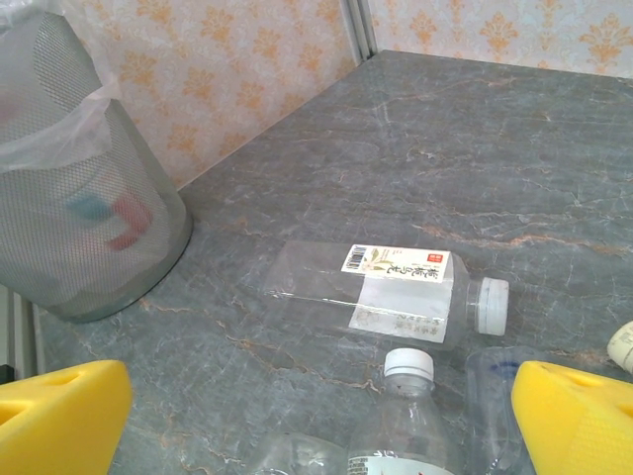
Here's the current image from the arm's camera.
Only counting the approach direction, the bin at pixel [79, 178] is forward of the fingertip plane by 27.7 centimetres.
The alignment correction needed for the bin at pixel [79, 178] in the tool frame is 22.6 centimetres to the left and 3.8 centimetres down.
